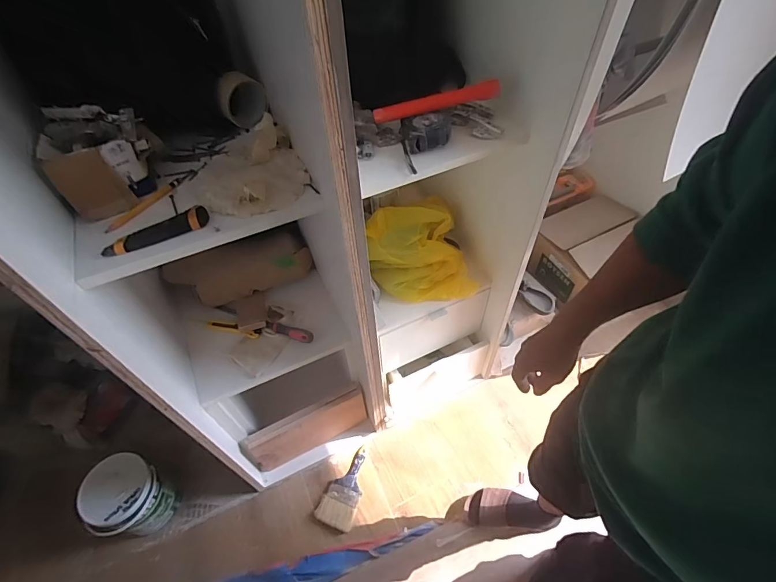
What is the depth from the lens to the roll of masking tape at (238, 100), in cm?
77.6
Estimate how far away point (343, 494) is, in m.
1.217
